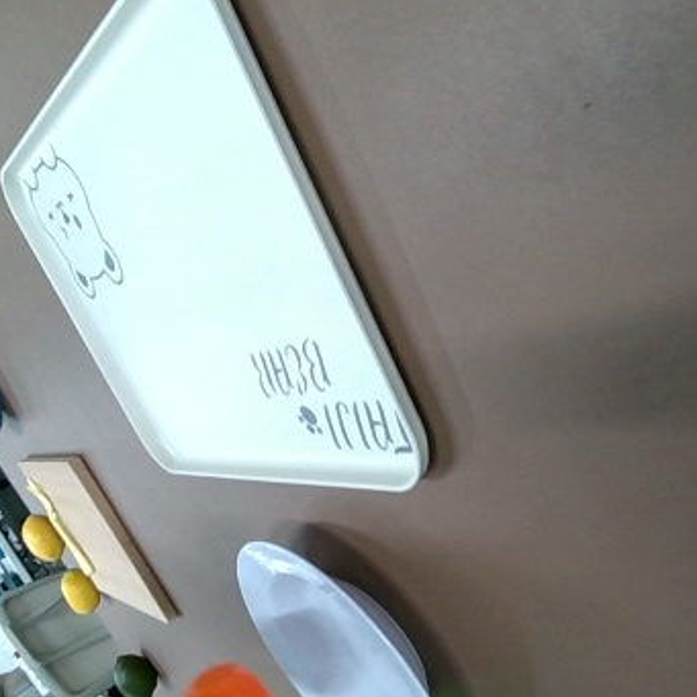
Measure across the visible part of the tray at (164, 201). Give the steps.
Physical size ~ 26.9 cm
Edge pixels: (90, 41), (291, 482)
Size in pixels = sqrt((291 - 90)**2 + (482 - 41)**2) = 485 px
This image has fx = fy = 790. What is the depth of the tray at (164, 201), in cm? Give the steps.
Distance = focal length * physical size / size in pixels = 790 * 26.9 / 485 = 43.8 cm
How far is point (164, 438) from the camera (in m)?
0.659
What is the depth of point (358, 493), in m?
0.474
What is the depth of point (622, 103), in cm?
22.8
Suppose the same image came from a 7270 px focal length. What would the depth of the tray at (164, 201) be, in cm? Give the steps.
Distance = focal length * physical size / size in pixels = 7270 * 26.9 / 485 = 403.2 cm
